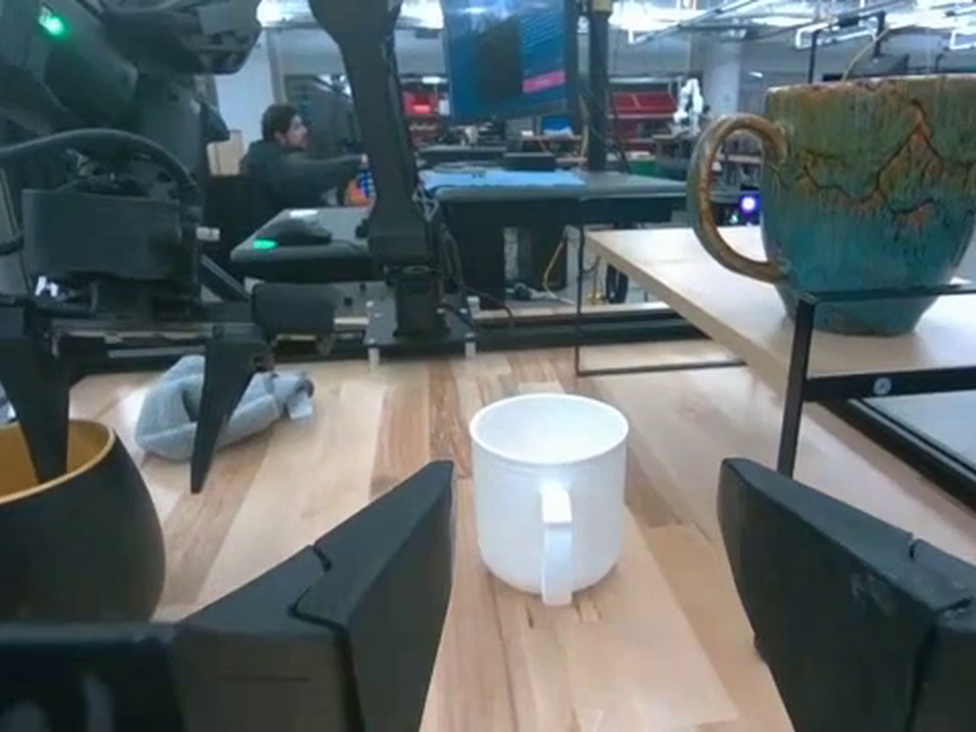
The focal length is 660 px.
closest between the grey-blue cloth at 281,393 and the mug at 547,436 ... mug
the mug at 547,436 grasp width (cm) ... 8.0
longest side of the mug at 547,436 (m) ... 0.120
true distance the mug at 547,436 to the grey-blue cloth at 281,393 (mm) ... 291
